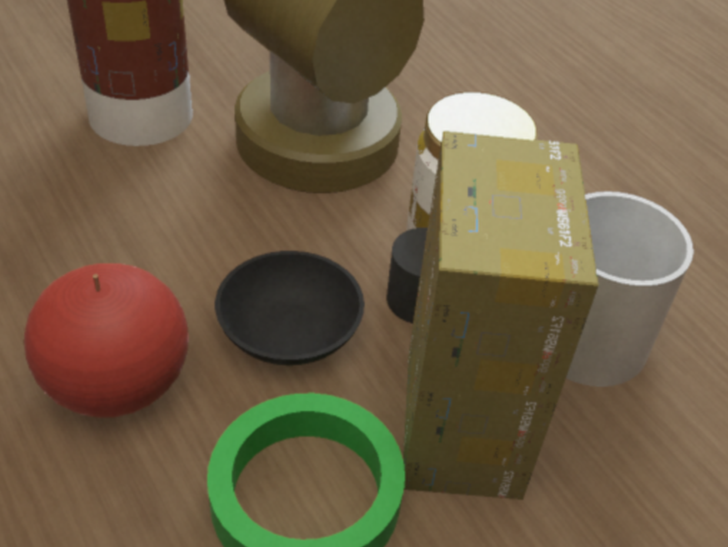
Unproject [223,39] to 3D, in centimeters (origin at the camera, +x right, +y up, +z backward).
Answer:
(-11.9, 20.0, -79.2)

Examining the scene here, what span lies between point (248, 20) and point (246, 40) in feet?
0.607

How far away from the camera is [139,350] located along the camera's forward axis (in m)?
0.468

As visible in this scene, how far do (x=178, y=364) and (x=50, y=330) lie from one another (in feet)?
0.218

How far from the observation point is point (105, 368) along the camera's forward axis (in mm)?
463

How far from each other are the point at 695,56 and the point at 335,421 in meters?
0.544

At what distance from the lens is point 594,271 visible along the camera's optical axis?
37.5 centimetres

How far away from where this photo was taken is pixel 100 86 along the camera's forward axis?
2.135ft

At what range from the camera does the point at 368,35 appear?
586 millimetres

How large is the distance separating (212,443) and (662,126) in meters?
0.464

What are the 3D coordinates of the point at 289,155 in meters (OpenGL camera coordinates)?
(-0.051, 0.081, -0.635)

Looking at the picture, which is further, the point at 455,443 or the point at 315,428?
the point at 315,428

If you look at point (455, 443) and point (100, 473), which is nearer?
point (455, 443)

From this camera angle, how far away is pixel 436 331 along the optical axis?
0.397m

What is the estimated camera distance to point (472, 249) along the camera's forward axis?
0.380 meters

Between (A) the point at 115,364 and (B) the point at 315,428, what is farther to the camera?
(B) the point at 315,428

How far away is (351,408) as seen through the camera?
1.630ft
